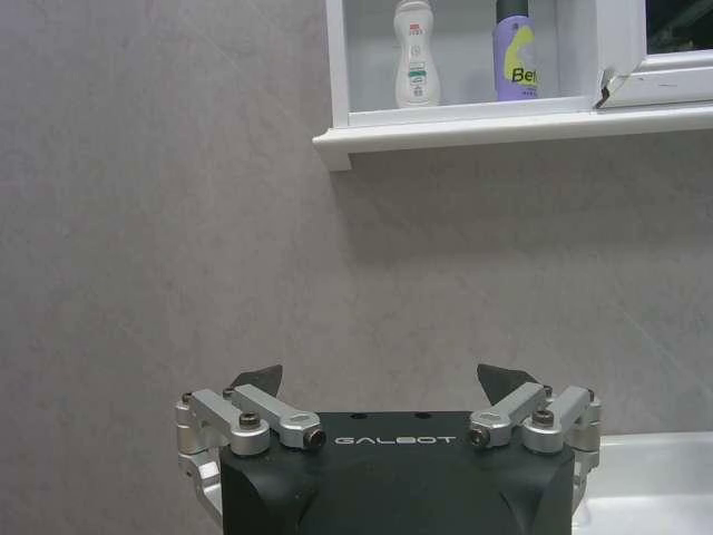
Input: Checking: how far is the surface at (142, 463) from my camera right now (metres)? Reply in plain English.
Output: Its depth is about 0.596 m.
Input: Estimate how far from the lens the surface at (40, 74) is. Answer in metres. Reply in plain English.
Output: It's 0.573 m away.
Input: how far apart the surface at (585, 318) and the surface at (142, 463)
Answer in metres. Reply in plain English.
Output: About 0.623 m, straight-line.
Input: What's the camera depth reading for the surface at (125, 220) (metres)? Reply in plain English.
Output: I'd say 0.578 m.
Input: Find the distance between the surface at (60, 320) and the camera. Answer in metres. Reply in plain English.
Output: It's 0.585 m away.
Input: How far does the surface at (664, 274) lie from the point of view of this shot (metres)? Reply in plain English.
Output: 0.555 m.
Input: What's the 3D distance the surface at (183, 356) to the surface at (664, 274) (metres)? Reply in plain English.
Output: Approximately 0.636 m.
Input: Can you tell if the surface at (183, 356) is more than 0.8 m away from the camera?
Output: no
